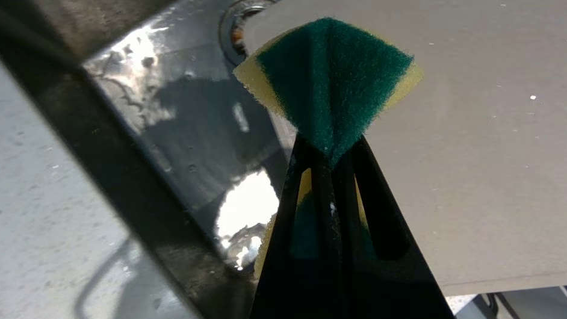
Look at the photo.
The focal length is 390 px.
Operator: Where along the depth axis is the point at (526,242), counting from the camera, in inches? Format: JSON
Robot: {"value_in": 9.8}
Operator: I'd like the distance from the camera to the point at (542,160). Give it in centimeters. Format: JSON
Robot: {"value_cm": 23.6}
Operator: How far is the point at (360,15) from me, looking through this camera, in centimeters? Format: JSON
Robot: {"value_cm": 27.1}
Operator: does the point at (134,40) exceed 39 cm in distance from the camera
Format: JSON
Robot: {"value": true}
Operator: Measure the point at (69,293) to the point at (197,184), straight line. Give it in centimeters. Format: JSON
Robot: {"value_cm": 25.1}
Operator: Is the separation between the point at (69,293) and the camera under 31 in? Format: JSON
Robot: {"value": true}
